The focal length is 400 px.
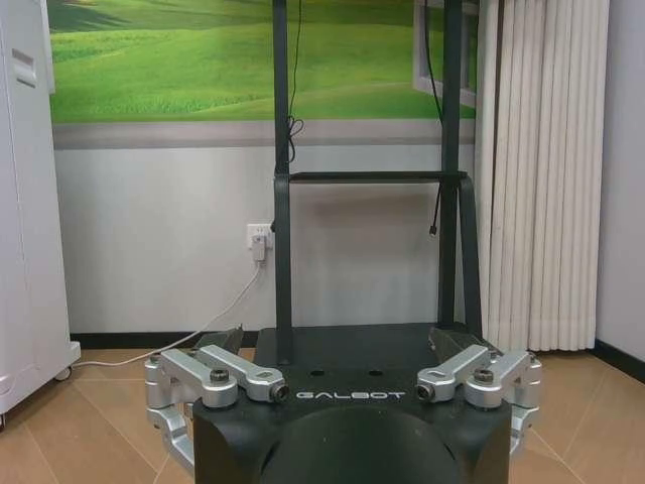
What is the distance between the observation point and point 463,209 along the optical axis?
1.103 m

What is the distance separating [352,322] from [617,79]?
1.112 metres

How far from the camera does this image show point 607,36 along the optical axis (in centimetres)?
115.4

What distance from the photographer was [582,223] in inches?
47.53

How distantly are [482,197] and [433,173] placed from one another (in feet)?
0.856

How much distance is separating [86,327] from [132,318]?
168 millimetres

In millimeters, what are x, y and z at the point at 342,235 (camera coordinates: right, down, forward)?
(84, -33, 1356)

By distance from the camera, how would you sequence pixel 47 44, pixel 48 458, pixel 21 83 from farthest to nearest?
pixel 47 44 > pixel 21 83 > pixel 48 458

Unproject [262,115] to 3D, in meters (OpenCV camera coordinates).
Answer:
(-0.182, -0.428, 1.300)

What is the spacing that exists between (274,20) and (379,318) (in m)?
1.009

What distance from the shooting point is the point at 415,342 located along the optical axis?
1.195 m

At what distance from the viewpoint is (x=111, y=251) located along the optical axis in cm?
134.6

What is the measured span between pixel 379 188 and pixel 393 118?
0.769 feet

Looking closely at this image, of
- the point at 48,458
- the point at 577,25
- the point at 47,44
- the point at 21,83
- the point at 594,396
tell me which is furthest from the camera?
the point at 47,44

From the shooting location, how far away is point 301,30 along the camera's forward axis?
1.266 m

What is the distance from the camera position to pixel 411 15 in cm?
126.9

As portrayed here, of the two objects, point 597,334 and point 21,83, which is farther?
point 597,334

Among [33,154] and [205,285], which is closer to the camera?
[33,154]

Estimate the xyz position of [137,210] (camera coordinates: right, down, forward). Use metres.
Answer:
(-0.610, -0.118, 1.330)

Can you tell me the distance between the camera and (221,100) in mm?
1290

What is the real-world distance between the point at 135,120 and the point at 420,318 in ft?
3.873

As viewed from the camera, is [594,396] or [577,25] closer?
[594,396]

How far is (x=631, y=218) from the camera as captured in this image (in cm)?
113.5
